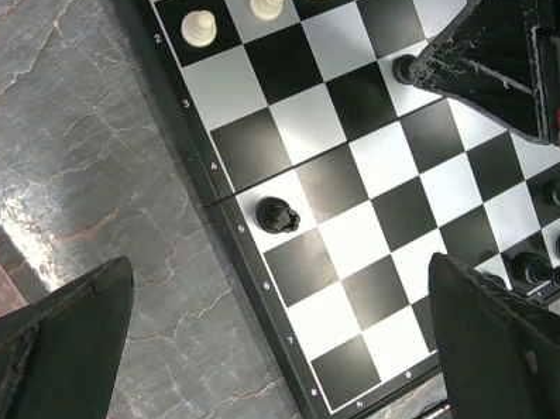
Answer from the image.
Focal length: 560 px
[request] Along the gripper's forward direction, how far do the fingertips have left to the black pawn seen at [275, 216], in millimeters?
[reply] 82 mm
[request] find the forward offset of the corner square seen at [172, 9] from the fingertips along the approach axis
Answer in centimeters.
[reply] 14.7 cm
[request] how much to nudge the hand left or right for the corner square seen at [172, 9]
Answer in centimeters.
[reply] 4.9 cm left
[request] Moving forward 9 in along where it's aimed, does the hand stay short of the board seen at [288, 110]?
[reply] no
